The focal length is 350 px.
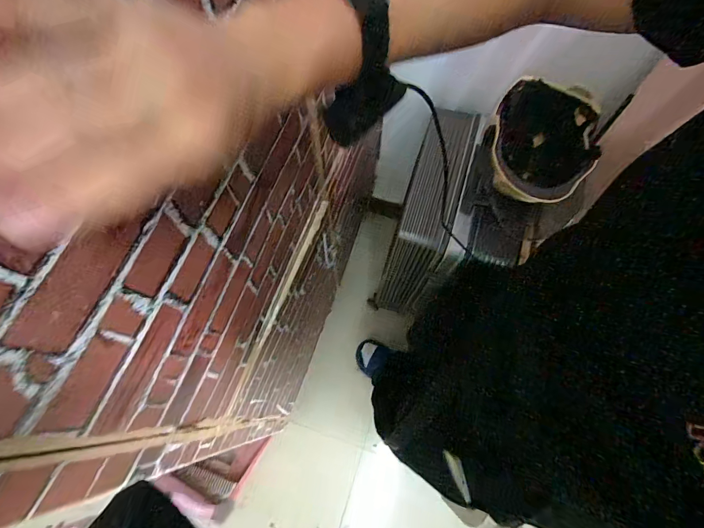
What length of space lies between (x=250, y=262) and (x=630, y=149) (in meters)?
0.71

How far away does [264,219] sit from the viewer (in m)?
0.43

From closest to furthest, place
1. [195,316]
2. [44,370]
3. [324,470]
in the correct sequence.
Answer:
1. [44,370]
2. [195,316]
3. [324,470]

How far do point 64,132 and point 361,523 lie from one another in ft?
4.51

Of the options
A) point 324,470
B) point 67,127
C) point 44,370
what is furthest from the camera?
point 324,470

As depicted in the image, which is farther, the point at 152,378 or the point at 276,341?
the point at 276,341

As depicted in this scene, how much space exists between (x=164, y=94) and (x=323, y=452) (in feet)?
4.28

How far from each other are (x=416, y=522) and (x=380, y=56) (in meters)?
1.39

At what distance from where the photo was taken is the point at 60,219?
13.1 cm

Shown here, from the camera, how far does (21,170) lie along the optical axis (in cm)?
11.9

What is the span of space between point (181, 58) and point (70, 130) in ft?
0.23

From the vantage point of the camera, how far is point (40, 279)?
172 millimetres

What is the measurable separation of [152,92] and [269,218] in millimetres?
295

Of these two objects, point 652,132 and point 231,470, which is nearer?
point 652,132

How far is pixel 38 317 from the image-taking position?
0.587ft

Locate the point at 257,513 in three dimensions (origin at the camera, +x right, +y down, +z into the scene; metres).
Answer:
(-0.307, 0.807, 1.125)

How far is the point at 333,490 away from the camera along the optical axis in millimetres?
1183

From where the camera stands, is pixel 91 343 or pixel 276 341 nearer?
pixel 91 343

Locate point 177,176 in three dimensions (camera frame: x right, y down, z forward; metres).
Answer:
(-0.080, -0.040, 0.160)

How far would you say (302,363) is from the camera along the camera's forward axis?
95.4cm

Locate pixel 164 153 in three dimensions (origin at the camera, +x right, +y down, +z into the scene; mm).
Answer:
(-82, -49, 152)

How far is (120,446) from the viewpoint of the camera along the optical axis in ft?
0.93

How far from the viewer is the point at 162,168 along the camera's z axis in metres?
0.15
